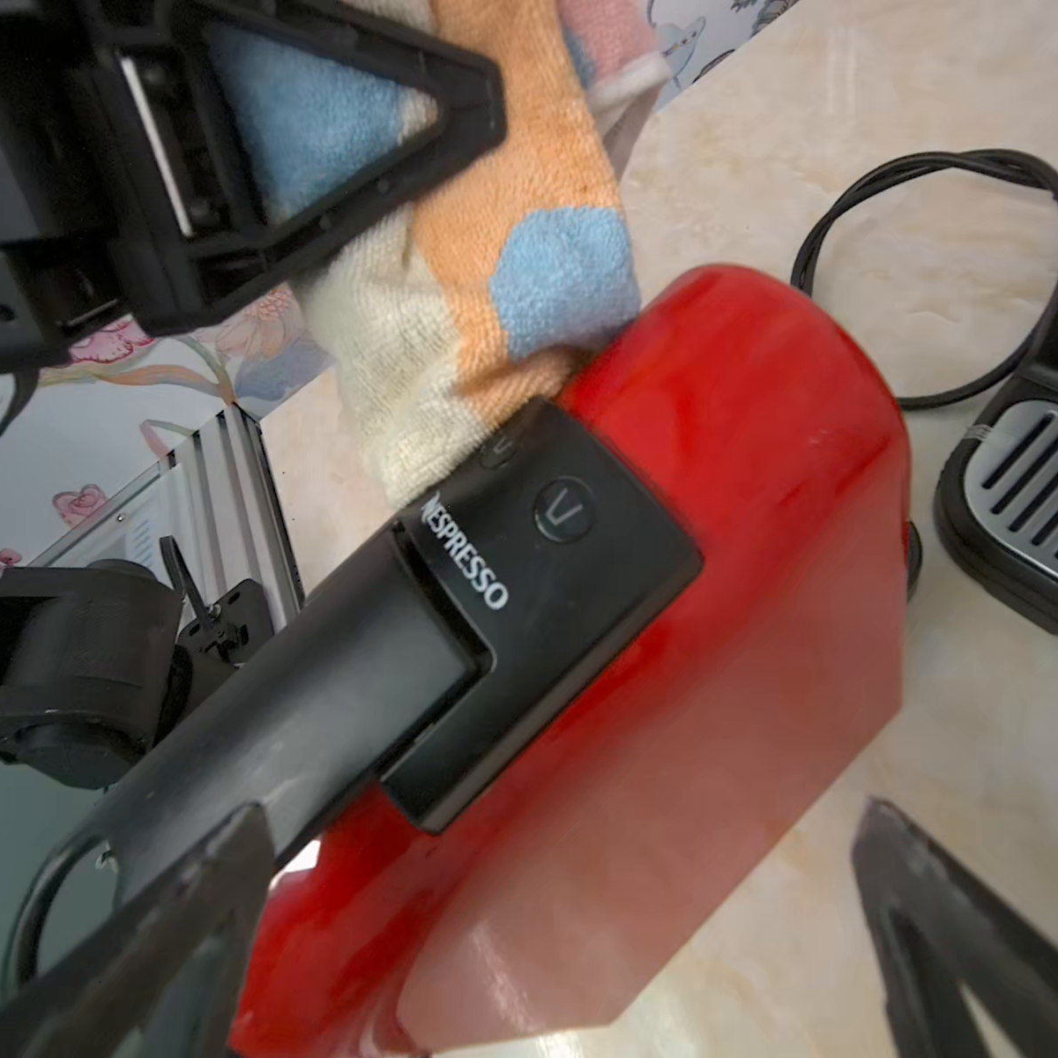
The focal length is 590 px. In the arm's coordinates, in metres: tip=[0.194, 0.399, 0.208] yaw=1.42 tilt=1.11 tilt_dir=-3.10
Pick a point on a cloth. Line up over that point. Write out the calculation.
Cloth: at (512, 274)
Where the gripper would land: (732, 913)
Offset right in the image ≈ -0.001 m
Offset up in the image ≈ 0.099 m
Image right, in the arm's axes = (cos(yaw), sin(yaw)) = (cos(1.42), sin(1.42)) = (0.150, 0.989)
Image up, in the arm's axes = (-sin(yaw), cos(yaw)) = (-0.989, 0.150)
Move = offset right × image right + offset up × image up = -0.001 × (0.150, 0.989) + 0.099 × (-0.989, 0.150) = (-0.098, 0.014) m
Goal = tip + move = (0.194, 0.399) + (-0.098, 0.014) = (0.096, 0.413) m
Distance to move = √((-0.098)² + 0.014²) = 0.099 m
Lined up before moving (within 0.02 m)? 0.099 ≥ 0.02, so no
